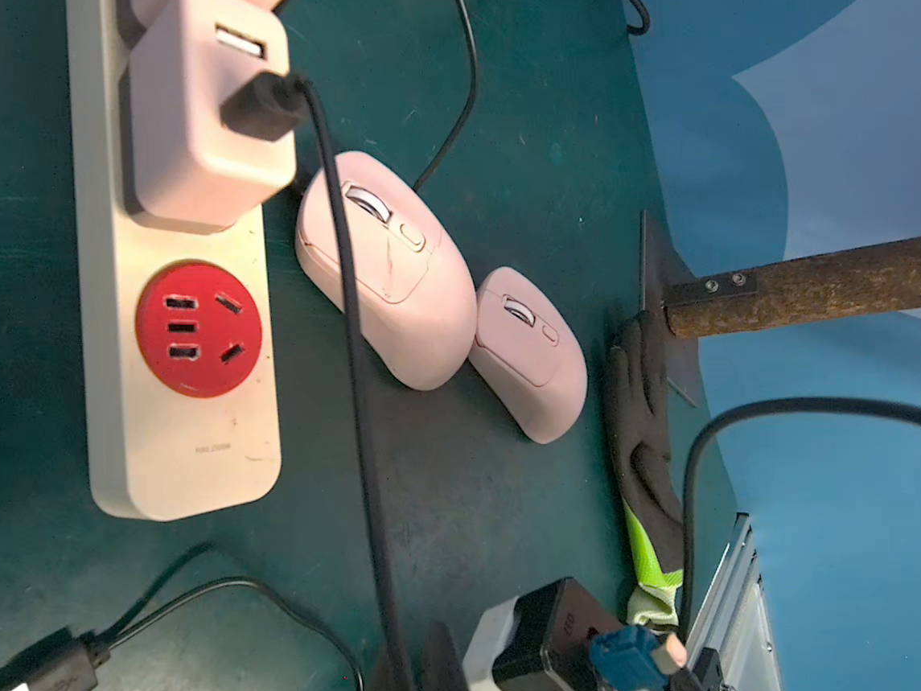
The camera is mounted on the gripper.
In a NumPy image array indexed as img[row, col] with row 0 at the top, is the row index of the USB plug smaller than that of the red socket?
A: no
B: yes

B: yes

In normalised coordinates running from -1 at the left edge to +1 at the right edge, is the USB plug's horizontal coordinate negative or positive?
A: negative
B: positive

A: negative

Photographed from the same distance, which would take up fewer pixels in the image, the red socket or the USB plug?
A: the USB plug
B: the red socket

A: the USB plug

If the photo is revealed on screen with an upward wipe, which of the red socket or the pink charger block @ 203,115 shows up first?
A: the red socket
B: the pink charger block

A: the red socket

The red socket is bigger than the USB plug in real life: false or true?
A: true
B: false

A: true

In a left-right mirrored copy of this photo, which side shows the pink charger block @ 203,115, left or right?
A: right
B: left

A: right

